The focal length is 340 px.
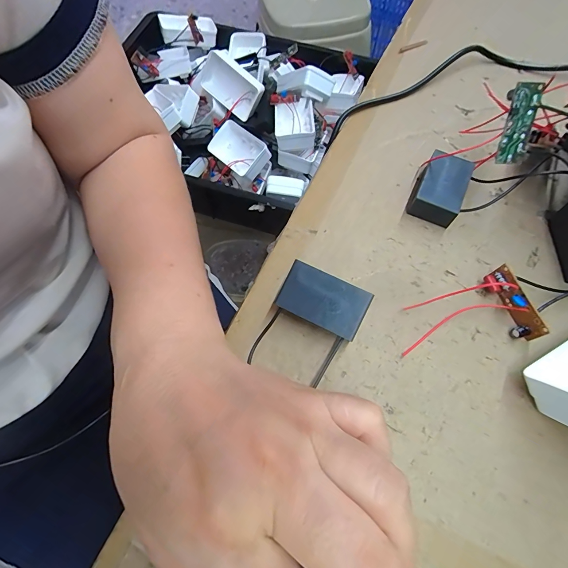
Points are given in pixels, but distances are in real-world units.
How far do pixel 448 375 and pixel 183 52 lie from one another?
625 mm

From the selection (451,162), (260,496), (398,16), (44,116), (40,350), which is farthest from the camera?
(398,16)

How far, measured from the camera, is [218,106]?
1.720 ft

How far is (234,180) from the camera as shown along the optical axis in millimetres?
518

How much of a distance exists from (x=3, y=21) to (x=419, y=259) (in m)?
0.246

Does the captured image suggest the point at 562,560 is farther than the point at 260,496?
Yes

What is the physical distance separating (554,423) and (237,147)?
19.28 inches

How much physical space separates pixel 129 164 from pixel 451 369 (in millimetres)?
228

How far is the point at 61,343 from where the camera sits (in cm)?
27.7

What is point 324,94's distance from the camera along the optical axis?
508mm

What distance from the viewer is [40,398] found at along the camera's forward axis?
0.886 feet

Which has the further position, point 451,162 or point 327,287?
point 451,162

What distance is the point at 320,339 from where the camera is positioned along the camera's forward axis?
19.6 centimetres

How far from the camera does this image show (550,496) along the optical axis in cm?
16.3

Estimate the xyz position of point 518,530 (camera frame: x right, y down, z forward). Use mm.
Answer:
(111, 116, 158)

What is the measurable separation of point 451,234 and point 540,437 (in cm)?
12.7

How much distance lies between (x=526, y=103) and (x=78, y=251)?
12.87 inches

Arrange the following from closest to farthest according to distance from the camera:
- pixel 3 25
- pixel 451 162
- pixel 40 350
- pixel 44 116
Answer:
pixel 3 25
pixel 44 116
pixel 451 162
pixel 40 350

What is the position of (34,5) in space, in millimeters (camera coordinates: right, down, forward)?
(-114, -128, 153)

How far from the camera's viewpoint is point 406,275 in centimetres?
21.4

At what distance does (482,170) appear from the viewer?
0.224 meters

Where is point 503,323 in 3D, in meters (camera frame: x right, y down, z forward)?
(0.132, 0.024, 0.202)
